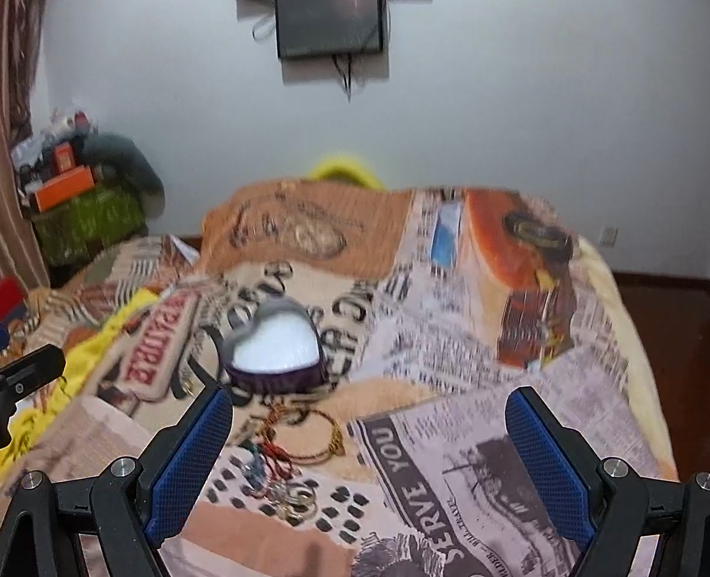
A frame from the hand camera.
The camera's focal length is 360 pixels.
Q1. How far is the spot at (x=367, y=243) from where the picture was taken (cm)? Just the number.
A1. 68.9

Q2. How far is the spot at (x=588, y=356) from where the picture was taken (cm)? Just the number.
A2. 36.3

Q3. How far is the spot at (x=441, y=130) from where the picture was taken (cm)? Just the number.
A3. 129.6

Q4. How far is the spot at (x=538, y=108) from where the picture was taken (cm)? Just the number.
A4. 117.3

Q5. How far is the spot at (x=143, y=89) from where the picture was taken (cm)? Just the number.
A5. 132.3

Q6. How far is the spot at (x=511, y=23) from where the picture was taken (cm)? Just the number.
A6. 101.1

Q7. Roughly how far is the spot at (x=367, y=243) from the spot at (x=511, y=23) in the actual scene (cm)? Just the number.
A7. 112.0

